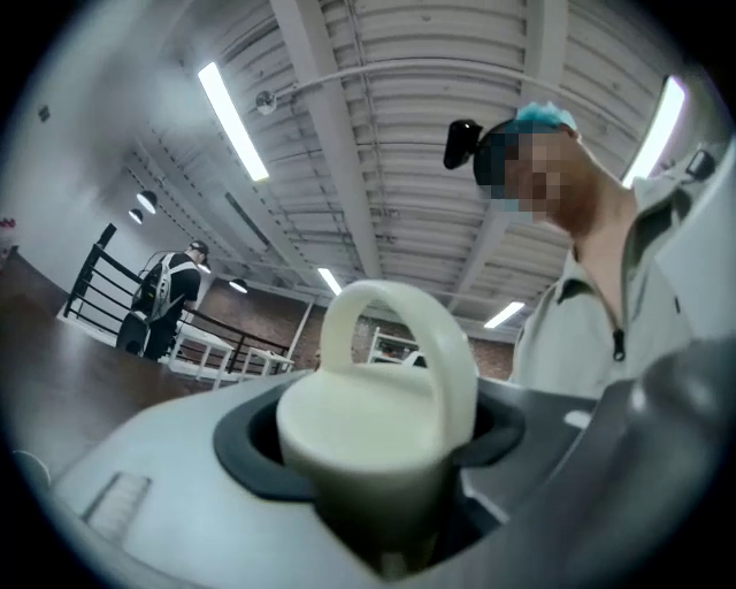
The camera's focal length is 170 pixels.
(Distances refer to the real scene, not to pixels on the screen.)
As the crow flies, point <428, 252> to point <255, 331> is 4.71 m.
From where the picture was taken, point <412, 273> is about 3.07 m away.
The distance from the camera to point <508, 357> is 3.19 m.
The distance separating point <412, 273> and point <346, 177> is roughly 2.04 m.
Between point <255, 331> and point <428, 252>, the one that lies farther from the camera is point <255, 331>.
